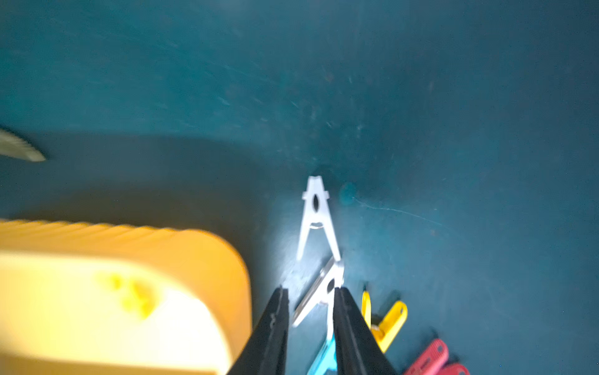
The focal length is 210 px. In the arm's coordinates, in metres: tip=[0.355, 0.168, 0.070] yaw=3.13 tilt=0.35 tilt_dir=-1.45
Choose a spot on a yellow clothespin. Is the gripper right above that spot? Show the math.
Yellow clothespin: pixel (383, 332)
Where the gripper would land: (311, 250)
Gap right in the picture ≈ 0.055 m
Gap up in the picture ≈ -0.055 m
Picture right, in the arm's axes = (cos(yaw), sin(yaw)) = (cos(3.13), sin(3.13)) = (-1.000, 0.012)
Picture up, in the arm's axes = (-sin(yaw), cos(yaw)) = (-0.012, -1.000)
Move = gap right × picture right + gap up × picture up = 0.055 × (-1.000, 0.012) + (-0.055) × (-0.012, -1.000) = (-0.054, 0.056) m
Goal = tip + move = (0.355, 0.168) + (-0.054, 0.056) = (0.301, 0.224) m
Distance to move = √((-0.054)² + 0.056²) = 0.078 m
Lined up (within 0.02 m)? 0.078 ≥ 0.02, so no
